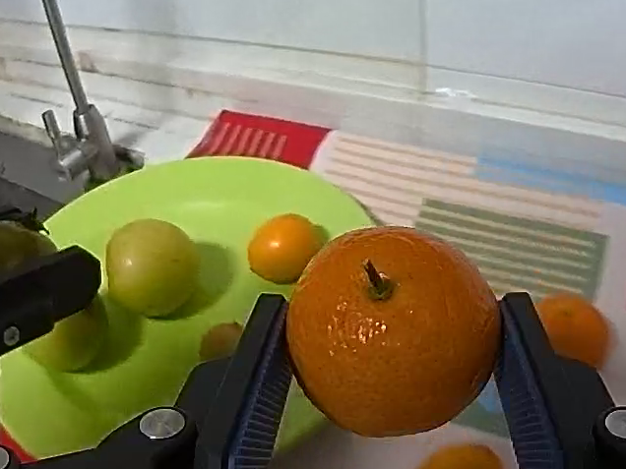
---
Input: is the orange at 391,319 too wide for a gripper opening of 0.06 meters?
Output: no
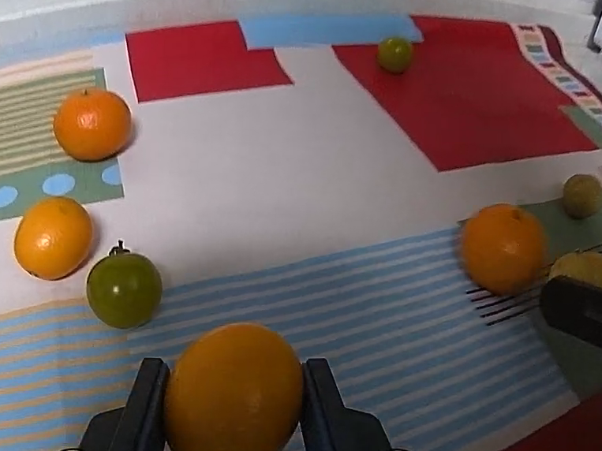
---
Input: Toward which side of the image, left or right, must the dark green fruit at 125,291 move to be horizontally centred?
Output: right
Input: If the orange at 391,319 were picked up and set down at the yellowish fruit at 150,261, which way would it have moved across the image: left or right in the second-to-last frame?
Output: left
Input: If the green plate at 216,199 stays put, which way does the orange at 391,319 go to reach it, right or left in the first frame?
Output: left
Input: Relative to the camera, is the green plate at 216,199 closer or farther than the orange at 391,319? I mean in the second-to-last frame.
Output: farther
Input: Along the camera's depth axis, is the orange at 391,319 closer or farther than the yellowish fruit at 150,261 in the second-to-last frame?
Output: closer
